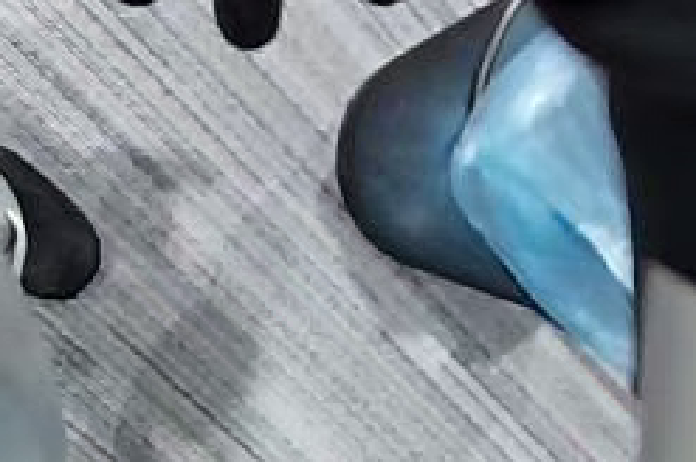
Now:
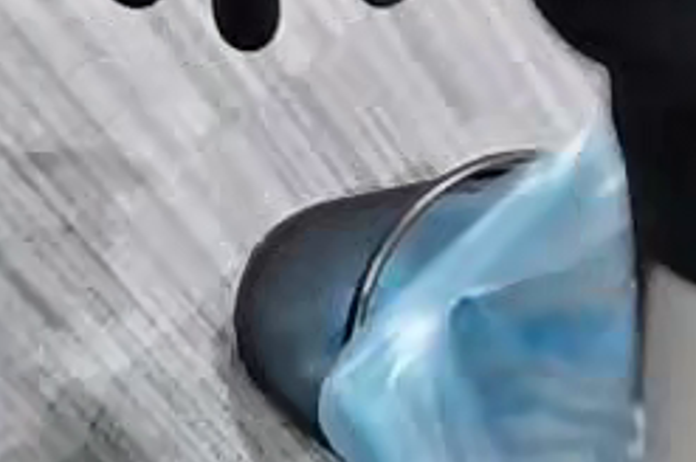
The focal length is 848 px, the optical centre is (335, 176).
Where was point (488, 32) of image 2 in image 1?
out of view
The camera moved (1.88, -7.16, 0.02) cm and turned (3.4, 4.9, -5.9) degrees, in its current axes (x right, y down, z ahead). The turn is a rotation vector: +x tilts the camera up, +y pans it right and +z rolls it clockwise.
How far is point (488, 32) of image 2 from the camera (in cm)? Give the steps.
Match in image 1: out of view, so can't triangulate
Depth ≈ 70.1 cm
